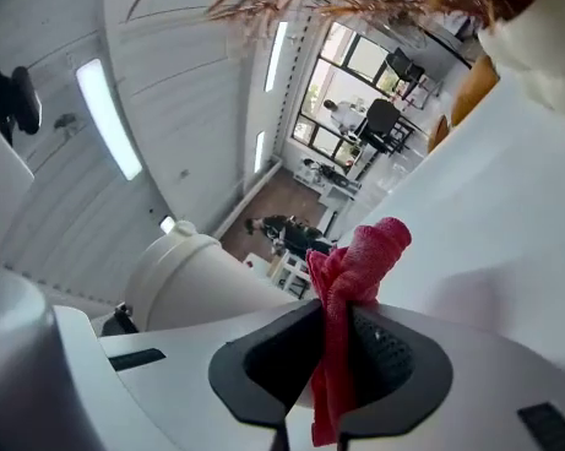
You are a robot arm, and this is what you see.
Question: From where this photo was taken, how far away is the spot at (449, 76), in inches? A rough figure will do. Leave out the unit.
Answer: 62

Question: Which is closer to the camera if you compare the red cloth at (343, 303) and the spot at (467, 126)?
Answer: red cloth at (343, 303)

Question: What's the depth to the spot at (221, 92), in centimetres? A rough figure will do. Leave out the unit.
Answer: 253

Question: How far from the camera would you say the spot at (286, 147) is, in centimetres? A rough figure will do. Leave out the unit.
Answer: 510

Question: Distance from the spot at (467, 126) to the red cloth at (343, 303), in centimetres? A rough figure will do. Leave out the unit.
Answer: 25

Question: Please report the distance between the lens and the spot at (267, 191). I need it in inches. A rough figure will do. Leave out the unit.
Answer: 219

